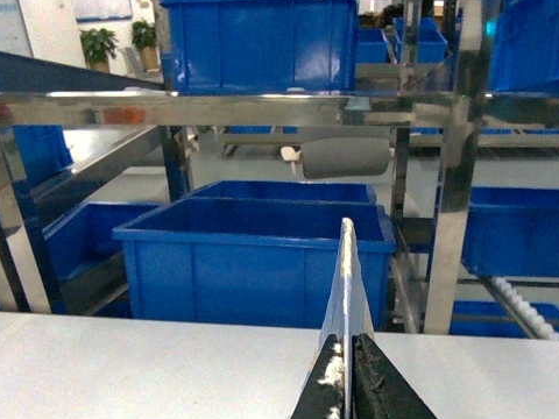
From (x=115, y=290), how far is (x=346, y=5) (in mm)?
743

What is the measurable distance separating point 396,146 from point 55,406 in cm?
96.6

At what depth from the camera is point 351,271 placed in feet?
0.361

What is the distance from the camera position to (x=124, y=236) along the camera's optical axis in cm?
79.0

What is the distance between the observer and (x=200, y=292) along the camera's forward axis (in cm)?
79.7

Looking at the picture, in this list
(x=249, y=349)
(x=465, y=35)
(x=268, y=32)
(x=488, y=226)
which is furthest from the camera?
(x=488, y=226)

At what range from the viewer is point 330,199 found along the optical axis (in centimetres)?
133.0

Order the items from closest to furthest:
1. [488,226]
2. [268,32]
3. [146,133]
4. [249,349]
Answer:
[249,349] → [268,32] → [488,226] → [146,133]

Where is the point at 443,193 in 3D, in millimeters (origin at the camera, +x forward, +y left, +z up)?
(603, -213, 21)

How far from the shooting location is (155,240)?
0.786m

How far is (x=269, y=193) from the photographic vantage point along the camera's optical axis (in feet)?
4.524

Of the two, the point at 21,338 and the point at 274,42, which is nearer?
the point at 21,338

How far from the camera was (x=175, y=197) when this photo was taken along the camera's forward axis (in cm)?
142.0

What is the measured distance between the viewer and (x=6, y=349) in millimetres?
694

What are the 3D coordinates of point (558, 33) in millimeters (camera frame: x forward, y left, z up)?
(543, -324, 206)

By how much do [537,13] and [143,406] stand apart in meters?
0.703

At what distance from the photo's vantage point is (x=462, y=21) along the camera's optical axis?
20.34 inches

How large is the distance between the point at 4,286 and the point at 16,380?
198 millimetres

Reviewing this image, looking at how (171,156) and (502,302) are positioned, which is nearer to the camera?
(502,302)

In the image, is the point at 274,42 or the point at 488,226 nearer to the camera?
the point at 274,42

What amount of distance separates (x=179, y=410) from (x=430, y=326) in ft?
1.214

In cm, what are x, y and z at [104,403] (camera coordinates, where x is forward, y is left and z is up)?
(59.0, 22.2, -24.7)

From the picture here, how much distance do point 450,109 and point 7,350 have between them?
2.277ft
